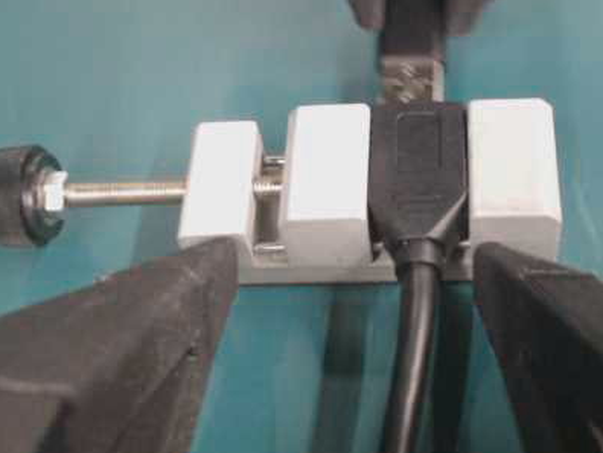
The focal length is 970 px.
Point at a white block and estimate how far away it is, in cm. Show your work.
Pixel: (513, 180)
Endpoints: (470, 180), (558, 178)
Size in the image = sqrt((558 - 470)^2 + (180 - 178)^2) = 88 px
True size ≈ 1.3 cm
Distance from the camera = focal length * true size / size in the image = 970 * 1.3 / 88 = 14.3 cm
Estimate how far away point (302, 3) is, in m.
0.208
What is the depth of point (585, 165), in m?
0.176
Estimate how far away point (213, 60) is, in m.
0.202
